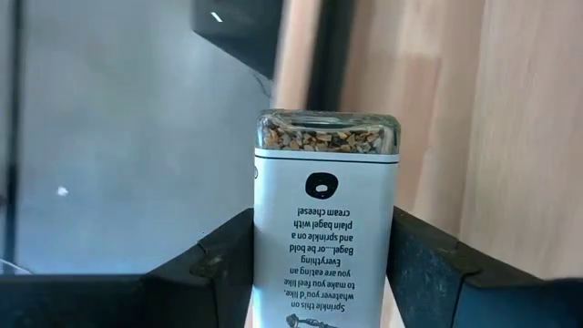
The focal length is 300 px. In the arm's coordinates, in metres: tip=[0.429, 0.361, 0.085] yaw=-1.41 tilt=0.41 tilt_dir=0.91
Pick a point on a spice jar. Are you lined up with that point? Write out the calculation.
Spice jar: at (325, 183)
Spot straight below the gripper: (320, 217)
Offset right in the picture ~ 0.007 m
Offset up in the picture ~ 0.015 m
Picture right, in the arm's axes = (cos(yaw), sin(yaw)) = (cos(-1.41), sin(-1.41)) = (0.160, -0.987)
Picture up, in the arm's axes = (-sin(yaw), cos(yaw)) = (0.987, 0.160)
Move = offset right * picture right + offset up * picture up = 0.007 * (0.160, -0.987) + 0.015 * (0.987, 0.160) = (0.016, -0.005) m
Goal = tip + move = (0.429, 0.361) + (0.016, -0.005) = (0.445, 0.356) m
Length of the move = sqrt(0.016**2 + (-0.005)**2) = 0.017 m
Lined up (within 0.02 m)? 0.017 < 0.02, so yes
